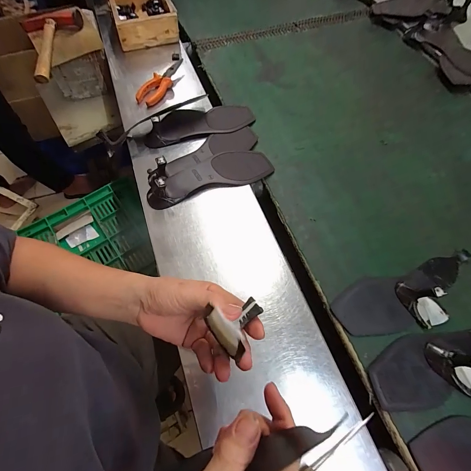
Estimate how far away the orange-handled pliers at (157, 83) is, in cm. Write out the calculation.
Opposite edges: (137, 103), (183, 58)
Physical size across the line of sight ≈ 14.6 cm
Apparent size = √((183 − 137)² + (103 − 58)²) = 64 px
Focal length ≈ 270 px
Distance = focal length × physical size / apparent size = 270 × 14.6 / 64 = 61.6 cm
